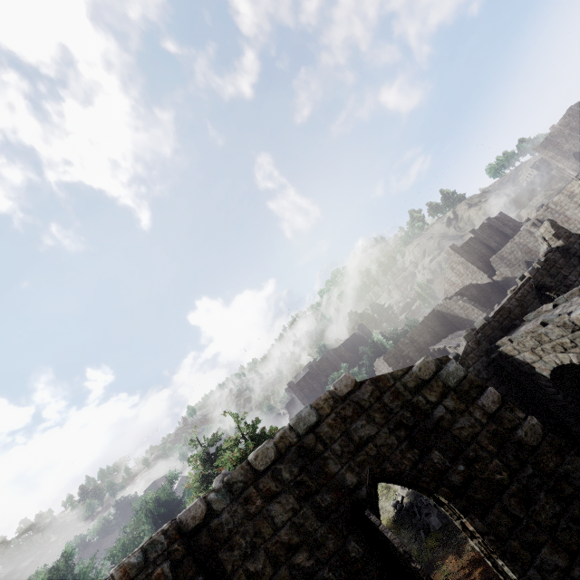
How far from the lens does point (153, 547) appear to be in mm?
5473

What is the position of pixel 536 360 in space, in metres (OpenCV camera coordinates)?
(9.91, 2.82, 11.63)

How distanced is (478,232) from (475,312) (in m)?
17.7

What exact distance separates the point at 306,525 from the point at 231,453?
8.18 meters

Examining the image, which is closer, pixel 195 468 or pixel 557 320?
pixel 557 320

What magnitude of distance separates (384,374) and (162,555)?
5755mm

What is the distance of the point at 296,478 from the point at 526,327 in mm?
10917

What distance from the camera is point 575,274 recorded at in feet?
52.5

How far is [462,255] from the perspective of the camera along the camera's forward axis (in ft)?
134

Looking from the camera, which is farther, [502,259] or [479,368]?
[502,259]

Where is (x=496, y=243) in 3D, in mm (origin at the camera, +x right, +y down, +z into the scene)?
(30104, -6815, 42344)

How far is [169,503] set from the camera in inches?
1276

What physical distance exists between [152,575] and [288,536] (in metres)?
2.50

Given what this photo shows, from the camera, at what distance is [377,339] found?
47.2 meters

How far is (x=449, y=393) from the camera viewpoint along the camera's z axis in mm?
6863

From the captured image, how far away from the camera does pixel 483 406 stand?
6.68m

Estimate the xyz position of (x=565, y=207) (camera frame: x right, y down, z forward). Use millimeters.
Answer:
(27030, -8060, 28500)

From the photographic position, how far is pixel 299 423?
21.6 feet

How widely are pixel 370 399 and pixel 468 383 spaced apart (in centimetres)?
243

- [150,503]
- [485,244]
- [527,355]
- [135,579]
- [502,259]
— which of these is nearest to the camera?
[135,579]

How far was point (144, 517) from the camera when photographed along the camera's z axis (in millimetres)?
29141

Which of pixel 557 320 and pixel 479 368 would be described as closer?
pixel 557 320

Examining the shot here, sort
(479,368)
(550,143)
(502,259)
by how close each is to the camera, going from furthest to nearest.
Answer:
1. (550,143)
2. (502,259)
3. (479,368)
